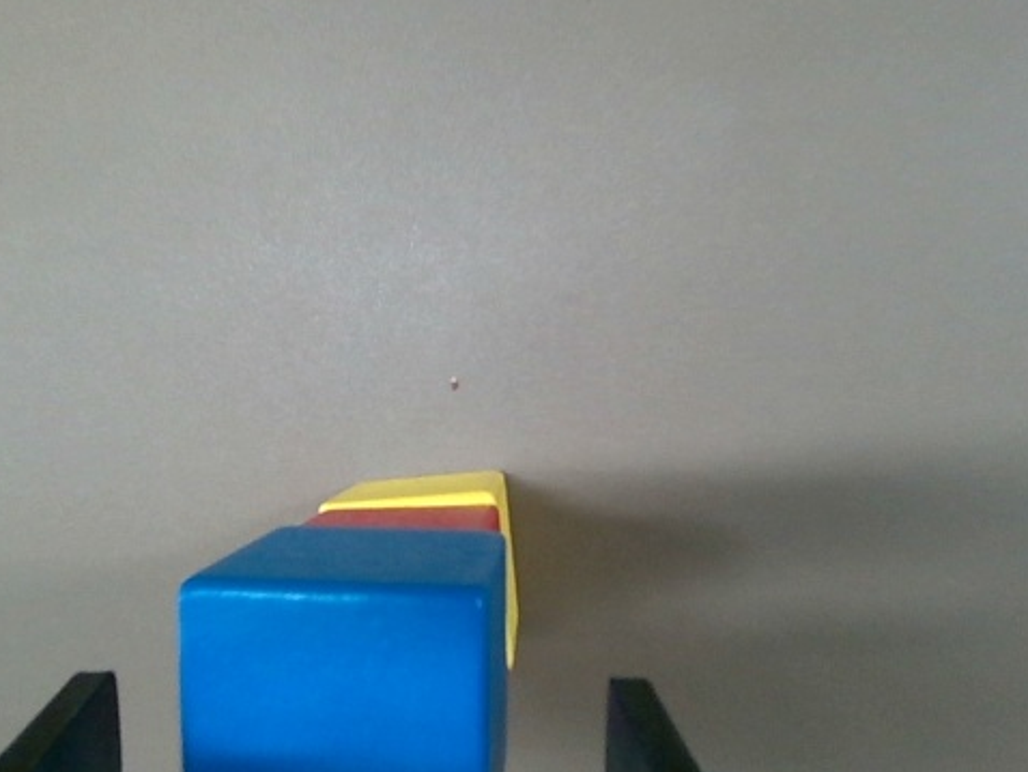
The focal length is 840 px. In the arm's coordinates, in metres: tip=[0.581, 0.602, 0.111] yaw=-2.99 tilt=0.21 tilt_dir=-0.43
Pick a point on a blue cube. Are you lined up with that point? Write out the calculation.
Blue cube: at (343, 704)
Spot straight below the gripper: (372, 699)
Error right in the image ≈ 0.006 m (measured parallel to the ground, though from here the point appears left of the landing spot)
Error up in the image ≈ 0.015 m
Image right, in the arm's axes = (cos(yaw), sin(yaw)) = (cos(-2.99), sin(-2.99)) = (-0.989, -0.151)
Image up, in the arm's axes = (-sin(yaw), cos(yaw)) = (0.151, -0.989)
Move = error right · image right + error up · image up = 0.006 · (-0.989, -0.151) + 0.015 · (0.151, -0.989) = (-0.004, -0.016) m
Goal = tip + move = (0.581, 0.602) + (-0.004, -0.016) = (0.577, 0.586) m
Length of the move = √((-0.004)² + (-0.016)²) = 0.016 m
Lined up (within 0.02 m)? 0.016 < 0.02, so yes
